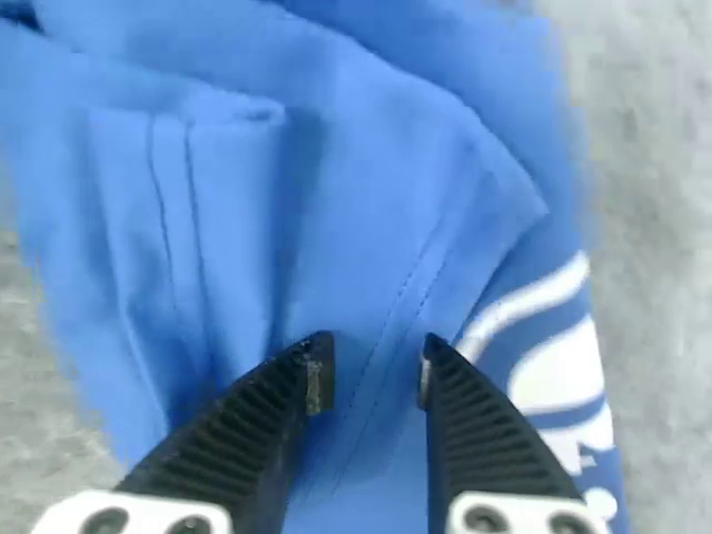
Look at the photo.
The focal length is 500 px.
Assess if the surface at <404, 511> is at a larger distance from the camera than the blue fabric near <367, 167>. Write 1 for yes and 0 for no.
1
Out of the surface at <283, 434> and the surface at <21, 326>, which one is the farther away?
The surface at <21, 326>.
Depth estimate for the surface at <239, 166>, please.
~0.113 m.
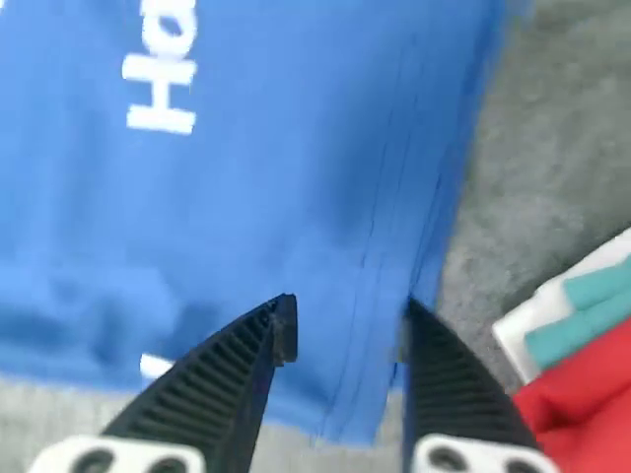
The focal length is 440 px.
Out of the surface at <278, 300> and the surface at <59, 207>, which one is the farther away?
The surface at <59, 207>.
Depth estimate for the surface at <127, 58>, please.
~0.132 m.
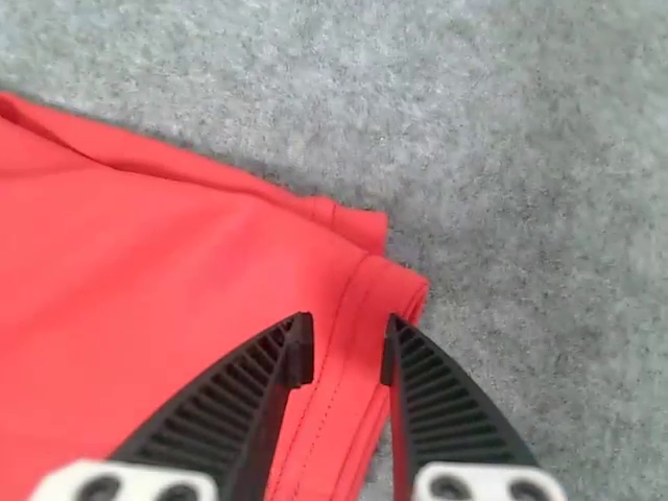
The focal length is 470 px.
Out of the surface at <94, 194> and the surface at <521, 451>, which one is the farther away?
The surface at <94, 194>.
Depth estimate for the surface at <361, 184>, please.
~0.178 m.
